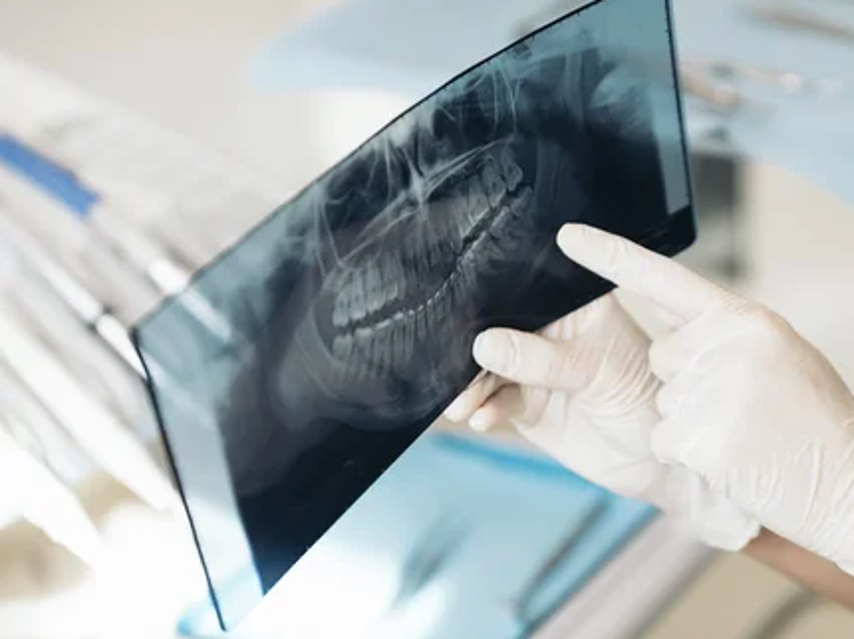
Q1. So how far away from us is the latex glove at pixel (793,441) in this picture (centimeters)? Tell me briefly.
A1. Measured from the camera, the latex glove at pixel (793,441) is 84.4 cm away.

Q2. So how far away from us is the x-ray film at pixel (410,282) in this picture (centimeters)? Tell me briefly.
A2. Measured from the camera, the x-ray film at pixel (410,282) is 79.2 cm away.

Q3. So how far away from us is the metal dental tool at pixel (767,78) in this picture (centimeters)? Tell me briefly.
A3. Measured from the camera, the metal dental tool at pixel (767,78) is 111.3 cm away.

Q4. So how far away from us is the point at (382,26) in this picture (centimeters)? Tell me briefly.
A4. Measured from the camera, the point at (382,26) is 124.1 cm away.

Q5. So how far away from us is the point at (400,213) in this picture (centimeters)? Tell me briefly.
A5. Measured from the camera, the point at (400,213) is 77.7 cm away.

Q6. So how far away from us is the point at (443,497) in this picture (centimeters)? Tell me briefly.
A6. Measured from the camera, the point at (443,497) is 100.5 cm away.

